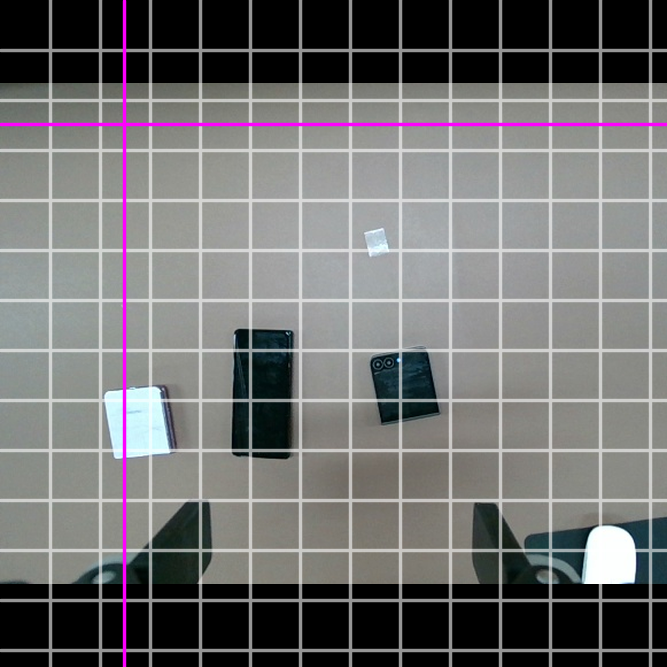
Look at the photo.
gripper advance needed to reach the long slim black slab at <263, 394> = 37.7 centimeters
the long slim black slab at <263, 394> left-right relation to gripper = Left
